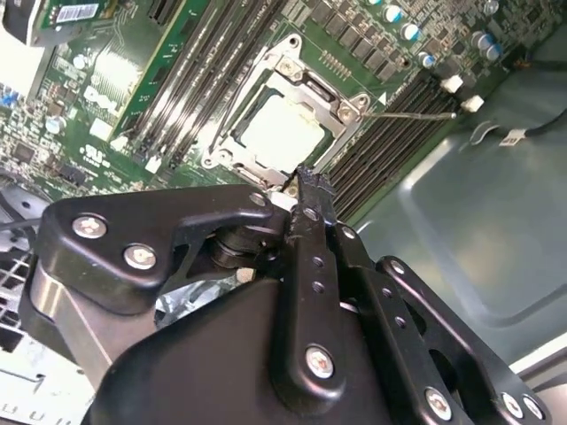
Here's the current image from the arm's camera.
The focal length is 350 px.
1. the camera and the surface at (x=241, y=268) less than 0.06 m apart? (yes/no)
No
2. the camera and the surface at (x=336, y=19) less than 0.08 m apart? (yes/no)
No
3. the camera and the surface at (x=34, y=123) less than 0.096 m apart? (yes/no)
No
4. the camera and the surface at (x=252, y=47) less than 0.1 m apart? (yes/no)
No
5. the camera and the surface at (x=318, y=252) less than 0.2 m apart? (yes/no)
Yes
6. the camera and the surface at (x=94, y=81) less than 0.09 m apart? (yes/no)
No
